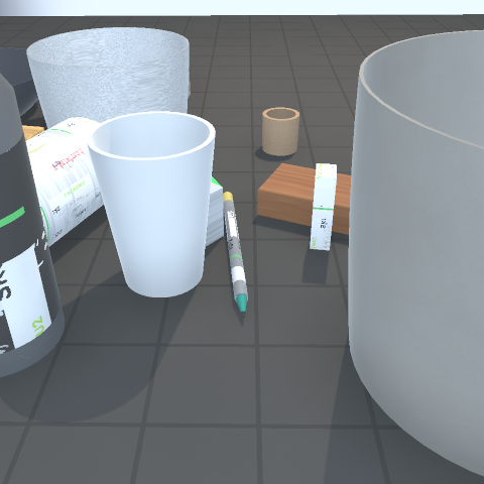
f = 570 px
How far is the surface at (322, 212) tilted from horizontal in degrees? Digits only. 90
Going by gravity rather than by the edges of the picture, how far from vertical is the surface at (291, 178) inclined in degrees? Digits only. 90
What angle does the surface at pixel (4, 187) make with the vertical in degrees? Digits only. 0
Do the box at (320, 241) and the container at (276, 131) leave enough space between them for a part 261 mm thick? No
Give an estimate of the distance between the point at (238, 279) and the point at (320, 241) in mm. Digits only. 70
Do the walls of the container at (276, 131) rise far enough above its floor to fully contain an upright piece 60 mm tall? No
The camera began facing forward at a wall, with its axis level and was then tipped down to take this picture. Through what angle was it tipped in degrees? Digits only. 33
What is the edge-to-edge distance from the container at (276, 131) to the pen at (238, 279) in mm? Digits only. 92
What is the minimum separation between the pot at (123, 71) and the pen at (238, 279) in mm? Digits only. 108
